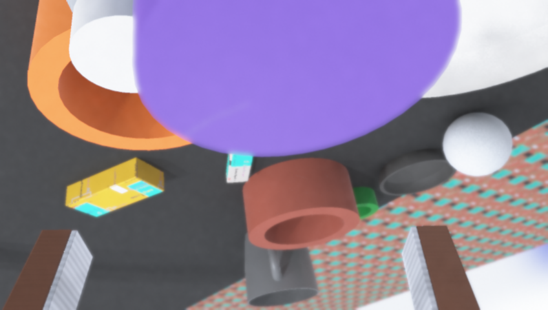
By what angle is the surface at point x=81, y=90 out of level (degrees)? about 90°
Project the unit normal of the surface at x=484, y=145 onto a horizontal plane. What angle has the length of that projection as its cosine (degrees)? about 29°
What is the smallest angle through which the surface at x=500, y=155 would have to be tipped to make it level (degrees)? about 38°
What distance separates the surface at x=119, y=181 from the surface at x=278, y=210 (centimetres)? about 13.1 cm
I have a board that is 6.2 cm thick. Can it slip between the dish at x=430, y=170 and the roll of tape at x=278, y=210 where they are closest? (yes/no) no
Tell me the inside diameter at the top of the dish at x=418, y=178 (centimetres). about 6.8 cm
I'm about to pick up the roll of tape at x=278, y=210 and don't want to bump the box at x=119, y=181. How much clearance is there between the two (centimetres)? about 7.9 cm
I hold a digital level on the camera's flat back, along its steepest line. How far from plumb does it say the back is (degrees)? about 29°
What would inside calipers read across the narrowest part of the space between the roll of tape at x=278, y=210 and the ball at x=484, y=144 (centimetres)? about 8.8 cm
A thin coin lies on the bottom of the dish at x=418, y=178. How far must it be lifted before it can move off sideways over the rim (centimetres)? about 1.1 cm
